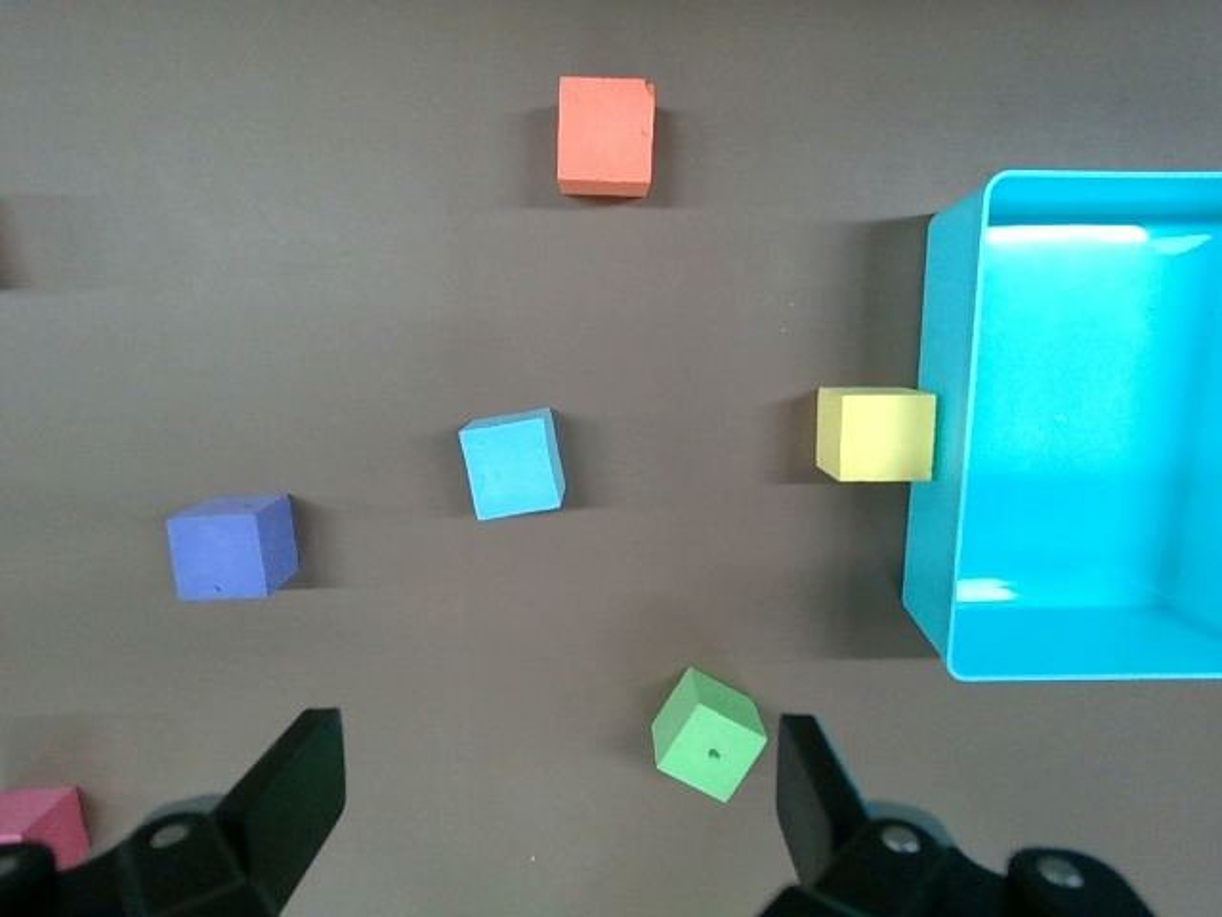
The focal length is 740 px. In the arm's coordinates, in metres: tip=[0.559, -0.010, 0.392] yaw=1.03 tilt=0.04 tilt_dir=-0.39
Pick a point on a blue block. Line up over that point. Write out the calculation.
Blue block: pixel (231, 543)
Going straight down, the gripper lands at: (593, 459)
Gap right in the picture ≈ -0.246 m
Gap up in the picture ≈ -0.045 m
Picture right, in the arm's axes = (cos(yaw), sin(yaw)) = (cos(1.03), sin(1.03)) = (0.515, 0.857)
Picture up, in the arm's axes = (-sin(yaw), cos(yaw)) = (-0.857, 0.515)
Move = gap right × picture right + gap up × picture up = -0.246 × (0.515, 0.857) + (-0.045) × (-0.857, 0.515) = (-0.088, -0.234) m
New position = tip + move = (0.559, -0.010) + (-0.088, -0.234) = (0.471, -0.244) m
Distance to move = √((-0.088)² + (-0.234)²) = 0.250 m
Lined up to begin with (within 0.02 m)? 0.250 ≥ 0.02, so no
